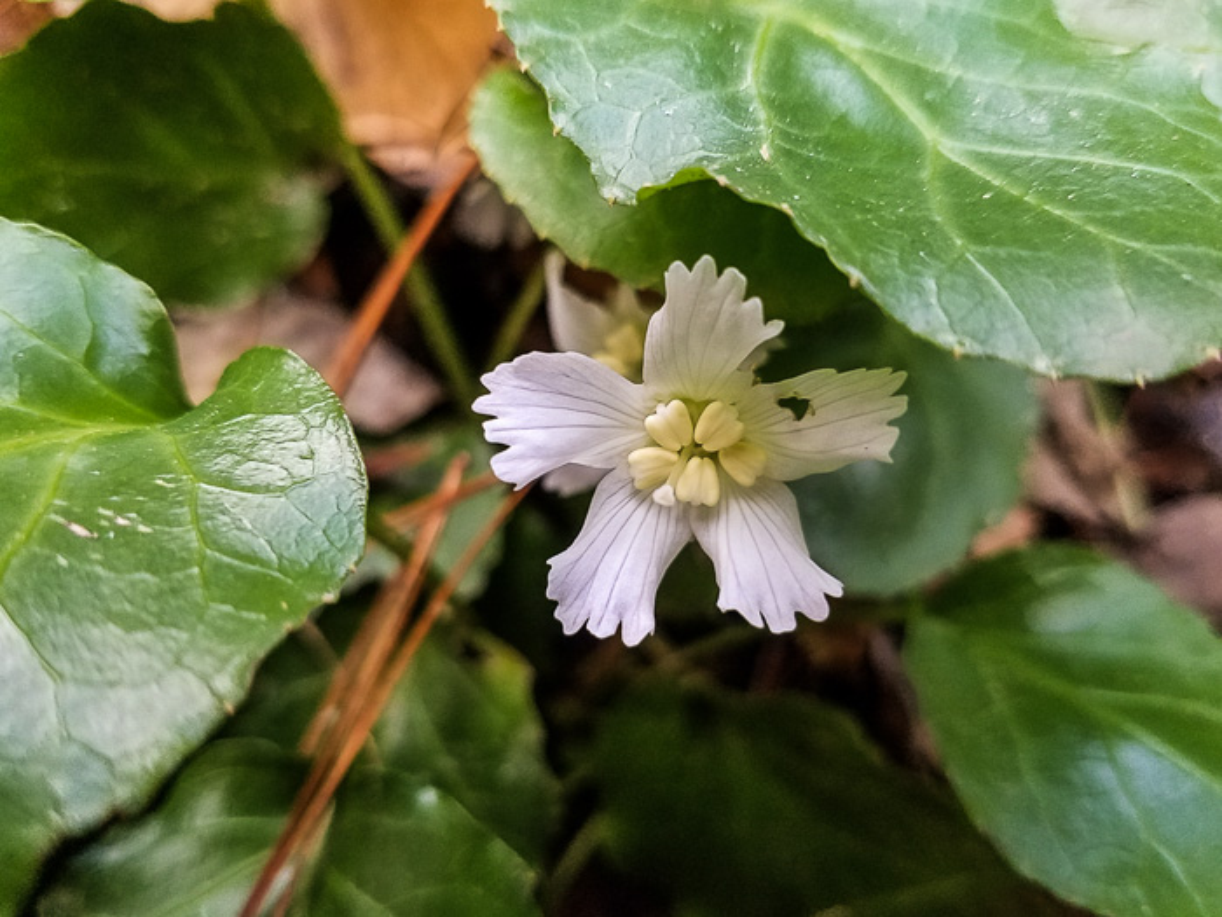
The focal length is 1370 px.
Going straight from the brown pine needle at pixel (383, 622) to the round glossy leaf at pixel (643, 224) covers four centimetres.
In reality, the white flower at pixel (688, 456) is two centimetres wide.
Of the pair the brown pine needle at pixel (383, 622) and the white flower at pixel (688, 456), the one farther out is the brown pine needle.
